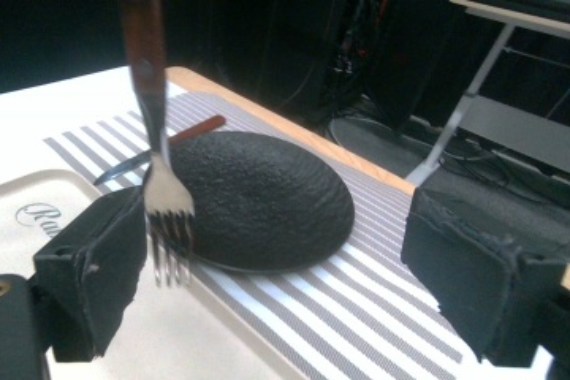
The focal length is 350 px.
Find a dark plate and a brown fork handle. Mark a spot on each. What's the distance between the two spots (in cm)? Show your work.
Dark plate: pixel (271, 195), depth ≈ 36.2 cm
Brown fork handle: pixel (141, 27), depth ≈ 12.7 cm
Gap across the image ≈ 9.6 cm
Depth gap = 36.2 − 12.7 = 23.5 cm
Distance = √(gap across the image² + depth gap²) = √(9.6² + 23.5²) = 25.4 cm
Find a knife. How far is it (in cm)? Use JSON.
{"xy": [216, 122], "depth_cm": 46.4}
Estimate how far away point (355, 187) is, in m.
0.406
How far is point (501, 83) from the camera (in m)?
1.510
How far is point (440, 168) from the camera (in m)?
1.681
